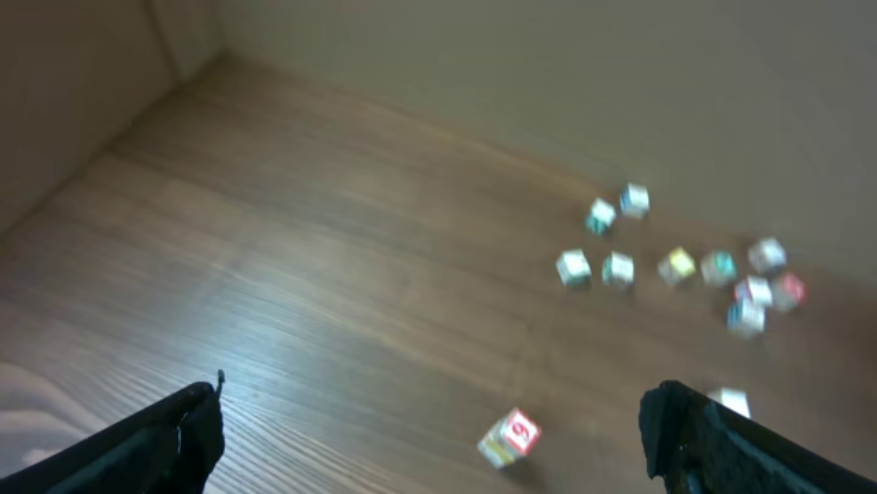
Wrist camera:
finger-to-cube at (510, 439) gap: 13.4 inches
